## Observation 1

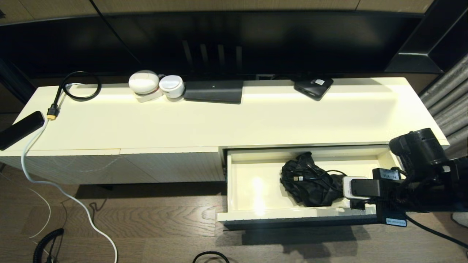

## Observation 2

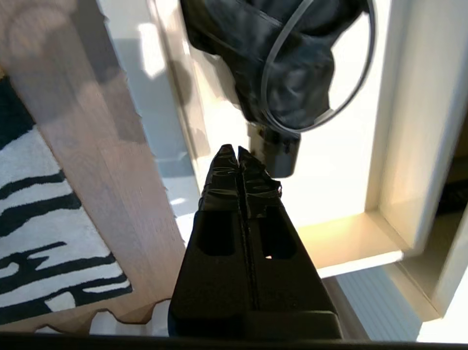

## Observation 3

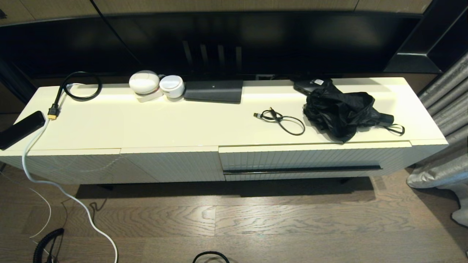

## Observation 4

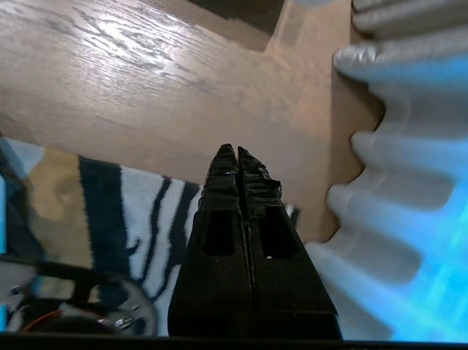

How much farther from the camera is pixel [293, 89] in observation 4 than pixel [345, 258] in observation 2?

49.2cm.

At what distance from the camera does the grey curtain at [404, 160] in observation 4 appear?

80.3cm.

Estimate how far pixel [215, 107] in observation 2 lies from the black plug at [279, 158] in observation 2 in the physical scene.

7.0cm.

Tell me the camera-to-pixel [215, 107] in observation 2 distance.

27.0cm.

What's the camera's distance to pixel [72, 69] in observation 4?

61.0cm.

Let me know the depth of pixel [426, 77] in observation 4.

71.5cm.

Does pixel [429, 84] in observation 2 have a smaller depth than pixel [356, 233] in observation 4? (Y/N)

Y.

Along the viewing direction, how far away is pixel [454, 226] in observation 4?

65.3cm.

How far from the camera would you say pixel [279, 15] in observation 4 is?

77.2cm.

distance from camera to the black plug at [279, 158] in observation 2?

26.8cm.

